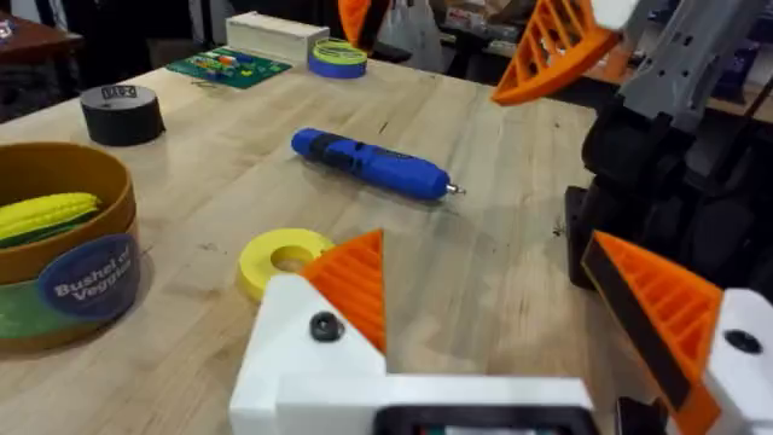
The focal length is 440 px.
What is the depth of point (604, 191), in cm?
43.8
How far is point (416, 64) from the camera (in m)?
1.627
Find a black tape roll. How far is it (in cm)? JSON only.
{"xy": [121, 111], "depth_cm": 52.4}
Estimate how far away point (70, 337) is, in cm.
30.7
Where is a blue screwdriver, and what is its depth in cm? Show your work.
Position in the image: (376, 163)
Opposite edges: (292, 137), (459, 193)
Apparent size = sqrt((459 - 292)^2 + (193 - 137)^2) = 176 px
True size ≈ 22.1 cm
Distance = focal length * true size / apparent size = 440 * 22.1 / 176 = 55.2 cm
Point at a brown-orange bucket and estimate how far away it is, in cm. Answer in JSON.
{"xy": [73, 261], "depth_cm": 27.1}
